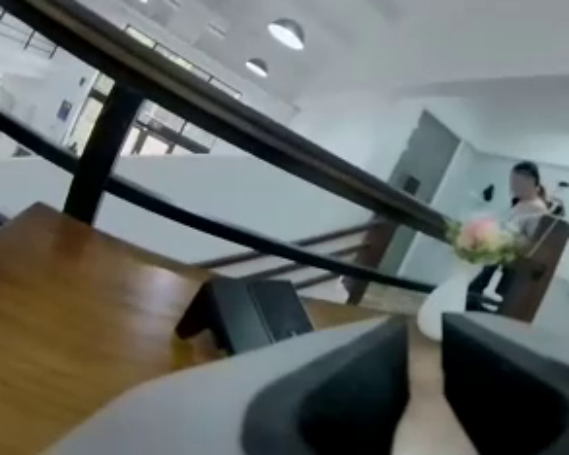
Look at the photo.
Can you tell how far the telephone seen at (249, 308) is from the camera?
384 millimetres
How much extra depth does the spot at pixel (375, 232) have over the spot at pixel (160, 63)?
2135 millimetres
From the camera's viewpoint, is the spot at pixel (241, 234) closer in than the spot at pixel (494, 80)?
Yes
